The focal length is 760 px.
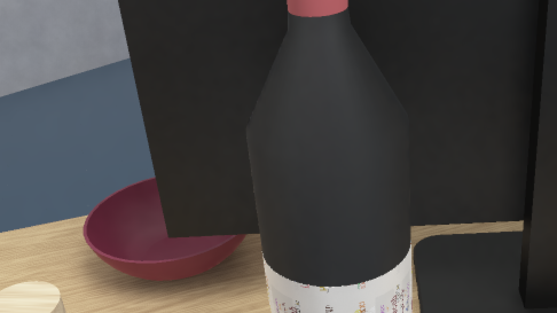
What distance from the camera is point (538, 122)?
52.2cm

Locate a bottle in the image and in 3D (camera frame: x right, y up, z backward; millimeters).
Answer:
(336,236), at (30, -42, -394)

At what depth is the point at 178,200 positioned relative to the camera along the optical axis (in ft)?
1.973

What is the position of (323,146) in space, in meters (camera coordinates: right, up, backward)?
(0.022, 0.005, -0.374)

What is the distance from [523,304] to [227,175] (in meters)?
0.258

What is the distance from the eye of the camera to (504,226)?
2.370ft

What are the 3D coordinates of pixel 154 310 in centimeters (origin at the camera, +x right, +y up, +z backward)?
(-10.8, -13.4, -66.6)

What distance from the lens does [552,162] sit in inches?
20.94

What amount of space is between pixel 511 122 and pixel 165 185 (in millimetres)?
265

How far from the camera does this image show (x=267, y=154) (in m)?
0.388

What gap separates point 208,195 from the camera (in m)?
0.597

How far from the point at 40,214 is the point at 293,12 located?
187.8 cm

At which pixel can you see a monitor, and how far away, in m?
(516,95), 0.539 m

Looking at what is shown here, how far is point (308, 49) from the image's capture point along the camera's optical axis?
0.376 meters

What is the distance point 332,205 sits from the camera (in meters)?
0.386
